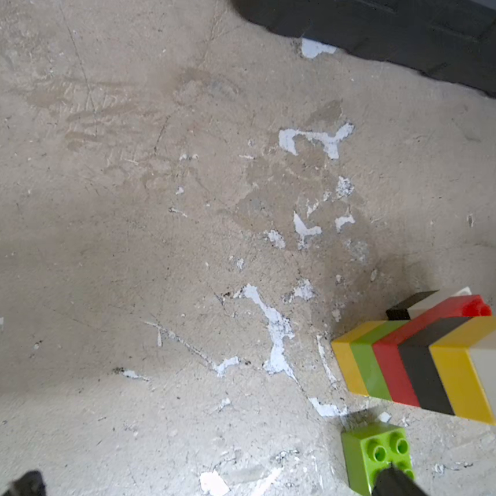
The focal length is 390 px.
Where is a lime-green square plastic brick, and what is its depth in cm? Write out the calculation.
Pixel: (374, 445)
Endpoints: (345, 465), (409, 454)
Size in the image = sqrt((409 - 345)**2 + (465 - 454)**2) = 65 px
Actual size ~ 3.6 cm
Distance from the camera = focal length * actual size / size in the image = 390 * 3.6 / 65 = 21.6 cm
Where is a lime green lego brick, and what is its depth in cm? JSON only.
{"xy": [363, 344], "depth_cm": 21.5}
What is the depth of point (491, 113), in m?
0.319
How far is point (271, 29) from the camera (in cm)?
25.5
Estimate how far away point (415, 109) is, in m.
0.294
